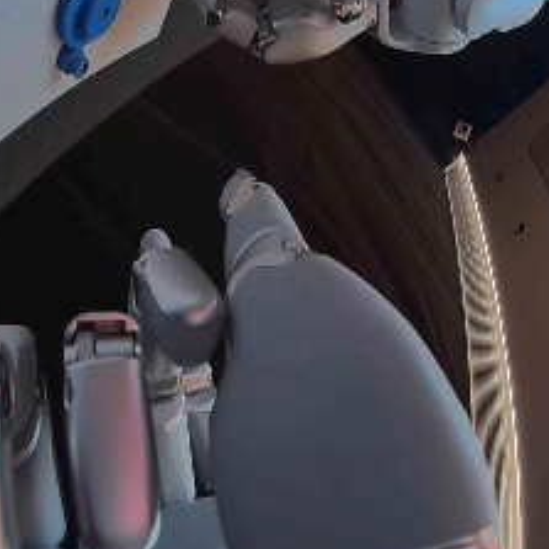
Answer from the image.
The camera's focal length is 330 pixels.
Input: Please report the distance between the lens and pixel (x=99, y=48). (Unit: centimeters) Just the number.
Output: 25.3
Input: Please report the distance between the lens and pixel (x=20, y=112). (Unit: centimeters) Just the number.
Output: 19.7
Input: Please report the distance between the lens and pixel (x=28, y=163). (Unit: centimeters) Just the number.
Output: 27.5
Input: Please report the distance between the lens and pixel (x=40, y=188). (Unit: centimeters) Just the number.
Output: 30.7
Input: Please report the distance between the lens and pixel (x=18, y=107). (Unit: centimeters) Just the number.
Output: 19.0
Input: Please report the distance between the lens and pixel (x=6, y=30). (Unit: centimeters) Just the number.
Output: 13.8
